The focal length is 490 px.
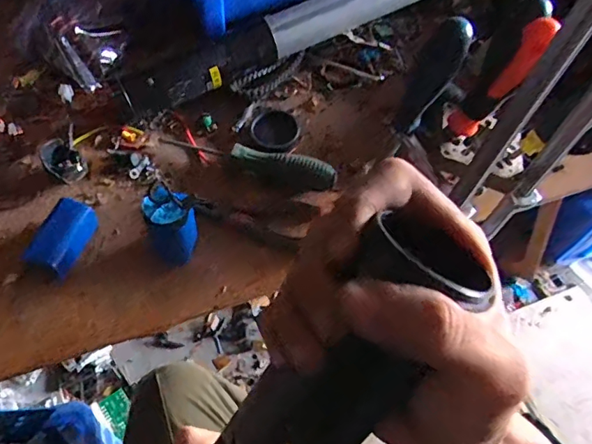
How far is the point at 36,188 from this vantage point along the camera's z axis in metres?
0.48

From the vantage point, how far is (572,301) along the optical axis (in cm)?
130.8

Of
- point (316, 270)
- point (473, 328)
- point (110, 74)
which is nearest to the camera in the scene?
point (473, 328)

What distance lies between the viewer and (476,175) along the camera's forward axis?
15.90 inches

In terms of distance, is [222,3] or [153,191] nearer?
[153,191]

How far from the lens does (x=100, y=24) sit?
0.56m

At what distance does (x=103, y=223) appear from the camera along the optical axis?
0.47m

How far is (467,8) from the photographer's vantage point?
2.266 feet

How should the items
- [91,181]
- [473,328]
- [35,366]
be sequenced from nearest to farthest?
1. [473,328]
2. [35,366]
3. [91,181]

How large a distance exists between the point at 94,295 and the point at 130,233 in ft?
0.23

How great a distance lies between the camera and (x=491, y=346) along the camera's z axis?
16.1 centimetres

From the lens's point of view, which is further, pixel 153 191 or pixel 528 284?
pixel 528 284

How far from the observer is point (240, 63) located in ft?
1.77

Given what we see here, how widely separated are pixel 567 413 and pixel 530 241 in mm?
393

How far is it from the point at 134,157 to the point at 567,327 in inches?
45.69

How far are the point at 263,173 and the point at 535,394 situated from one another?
93.6cm

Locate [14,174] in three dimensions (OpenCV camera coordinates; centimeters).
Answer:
(-29.3, -5.0, 48.0)

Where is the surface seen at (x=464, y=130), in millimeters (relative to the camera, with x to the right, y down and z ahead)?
(140, -77, 431)

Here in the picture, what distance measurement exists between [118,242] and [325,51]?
35.2cm

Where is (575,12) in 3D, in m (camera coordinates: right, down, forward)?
(0.148, -0.112, 0.281)

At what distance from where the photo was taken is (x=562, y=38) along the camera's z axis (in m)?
0.29

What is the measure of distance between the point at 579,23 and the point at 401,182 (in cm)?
16.6

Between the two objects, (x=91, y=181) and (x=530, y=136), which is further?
(x=91, y=181)
